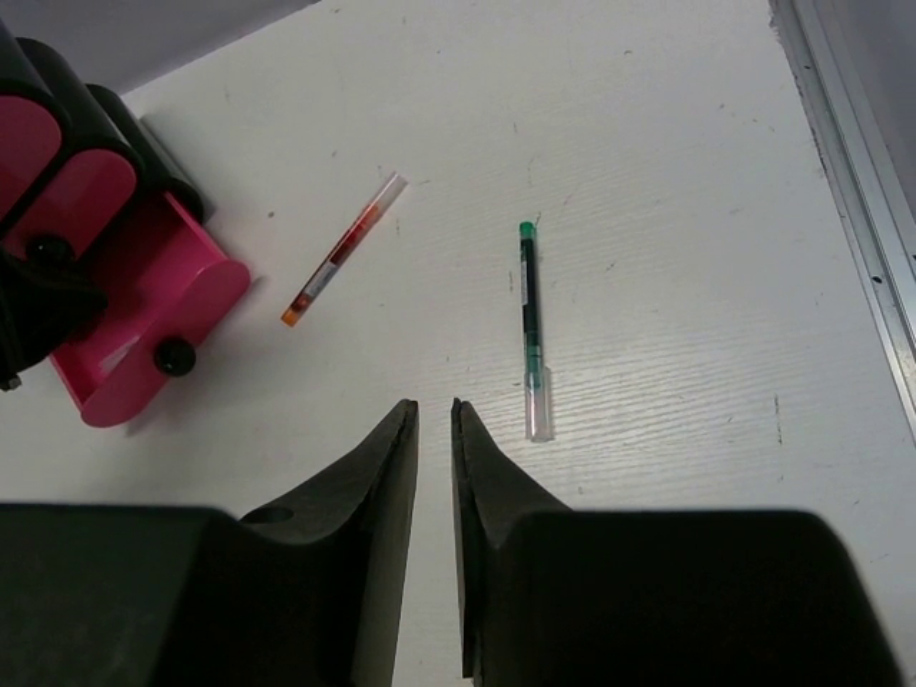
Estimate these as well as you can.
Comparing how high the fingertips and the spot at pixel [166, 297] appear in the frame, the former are lower.
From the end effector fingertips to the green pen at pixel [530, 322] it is 8 inches.
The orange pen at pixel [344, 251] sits 12 inches from the gripper's fingertips.
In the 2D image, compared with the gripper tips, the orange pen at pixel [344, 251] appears higher.
